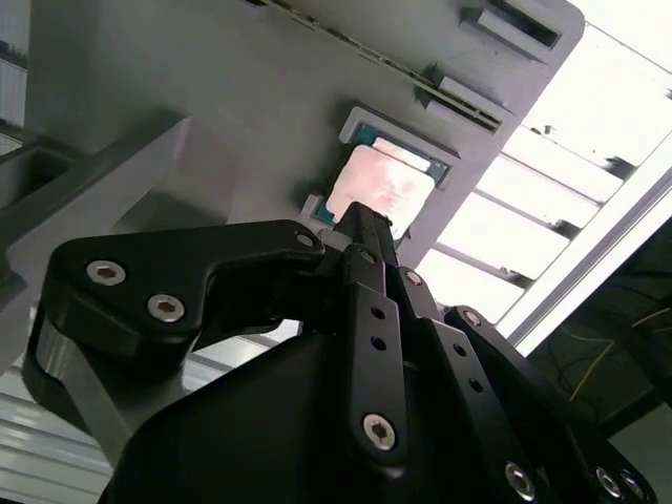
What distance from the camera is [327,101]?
19.3cm

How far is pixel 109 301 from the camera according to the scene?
0.067 metres

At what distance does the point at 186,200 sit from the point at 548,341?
1.431 m

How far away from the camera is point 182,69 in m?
0.189

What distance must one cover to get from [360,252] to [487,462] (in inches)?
2.74

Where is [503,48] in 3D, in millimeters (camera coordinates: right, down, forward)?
(73, -86, 177)

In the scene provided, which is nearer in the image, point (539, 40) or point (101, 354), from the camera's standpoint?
point (101, 354)

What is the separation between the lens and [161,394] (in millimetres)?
68

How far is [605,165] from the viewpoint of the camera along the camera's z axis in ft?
0.691

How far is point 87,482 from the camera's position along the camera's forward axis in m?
0.401

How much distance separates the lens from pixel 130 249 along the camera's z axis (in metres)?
0.079

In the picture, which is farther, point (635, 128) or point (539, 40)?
point (635, 128)

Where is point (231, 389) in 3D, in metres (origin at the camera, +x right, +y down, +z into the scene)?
(-0.017, 0.023, 0.068)

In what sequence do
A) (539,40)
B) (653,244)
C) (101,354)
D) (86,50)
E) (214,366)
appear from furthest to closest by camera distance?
(653,244) > (214,366) > (86,50) > (539,40) > (101,354)

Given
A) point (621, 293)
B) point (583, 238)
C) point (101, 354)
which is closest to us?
point (101, 354)

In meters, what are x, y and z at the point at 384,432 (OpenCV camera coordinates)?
(0.008, 0.028, 0.063)

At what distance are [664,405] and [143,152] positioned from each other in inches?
74.07

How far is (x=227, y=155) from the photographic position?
21.0 cm

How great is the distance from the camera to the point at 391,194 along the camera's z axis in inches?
7.89

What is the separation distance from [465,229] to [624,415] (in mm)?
1769

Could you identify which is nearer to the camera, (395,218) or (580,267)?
(395,218)

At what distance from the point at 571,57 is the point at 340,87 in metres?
0.104

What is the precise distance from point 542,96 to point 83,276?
202 millimetres
